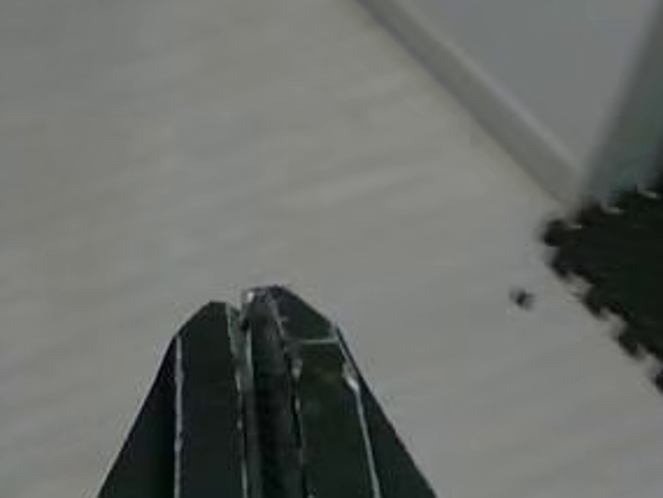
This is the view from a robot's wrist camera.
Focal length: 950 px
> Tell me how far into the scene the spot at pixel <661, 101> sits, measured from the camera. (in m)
1.067 meters
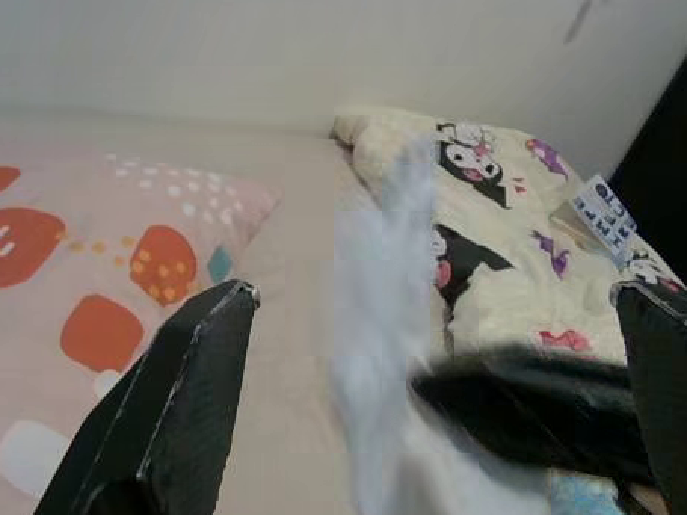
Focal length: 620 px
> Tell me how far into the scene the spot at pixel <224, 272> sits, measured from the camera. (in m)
0.595 meters
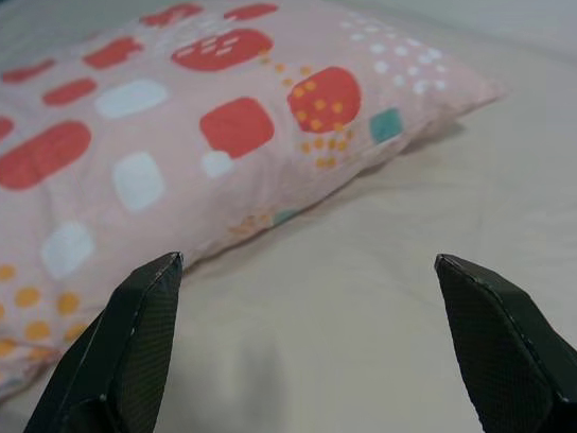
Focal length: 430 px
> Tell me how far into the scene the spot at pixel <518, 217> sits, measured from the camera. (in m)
0.515 meters
